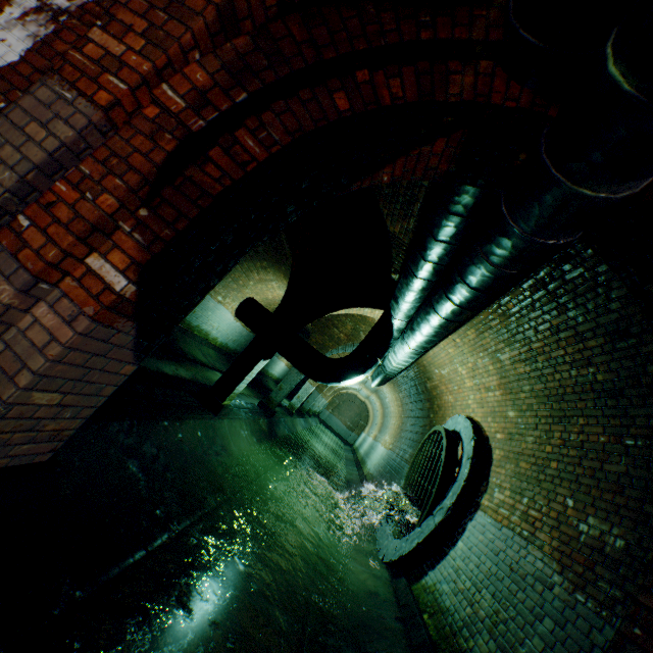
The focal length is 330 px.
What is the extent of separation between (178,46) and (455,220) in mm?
2619

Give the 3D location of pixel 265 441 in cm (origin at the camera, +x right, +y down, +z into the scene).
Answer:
(-170, 322, 916)

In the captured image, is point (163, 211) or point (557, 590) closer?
point (163, 211)

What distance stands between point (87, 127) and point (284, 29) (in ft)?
4.18

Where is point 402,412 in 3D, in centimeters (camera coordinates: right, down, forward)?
(353, 401, 1517)

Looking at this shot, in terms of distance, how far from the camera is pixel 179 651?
2408mm

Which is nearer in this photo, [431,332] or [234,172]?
[234,172]

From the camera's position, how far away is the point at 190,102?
1.85 m

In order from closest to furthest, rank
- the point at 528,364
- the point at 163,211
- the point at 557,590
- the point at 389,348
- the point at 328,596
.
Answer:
the point at 163,211
the point at 557,590
the point at 328,596
the point at 528,364
the point at 389,348

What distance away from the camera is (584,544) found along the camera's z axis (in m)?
3.13

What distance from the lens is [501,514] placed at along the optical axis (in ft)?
14.9

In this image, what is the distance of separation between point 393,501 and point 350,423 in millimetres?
27798

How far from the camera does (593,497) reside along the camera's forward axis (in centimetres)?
333

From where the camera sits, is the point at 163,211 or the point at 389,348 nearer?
the point at 163,211

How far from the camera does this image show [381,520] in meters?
8.63

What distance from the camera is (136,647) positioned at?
7.27 ft

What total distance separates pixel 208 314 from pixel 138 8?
12762mm

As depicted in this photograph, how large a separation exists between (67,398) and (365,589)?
5.42 metres

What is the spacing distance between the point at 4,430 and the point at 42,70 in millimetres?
2279

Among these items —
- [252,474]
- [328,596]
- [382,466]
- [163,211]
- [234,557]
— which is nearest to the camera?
[163,211]

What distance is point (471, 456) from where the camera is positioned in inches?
230

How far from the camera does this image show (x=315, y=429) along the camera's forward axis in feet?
81.2

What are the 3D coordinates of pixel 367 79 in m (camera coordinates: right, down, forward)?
(0.26, -1.53, 2.03)
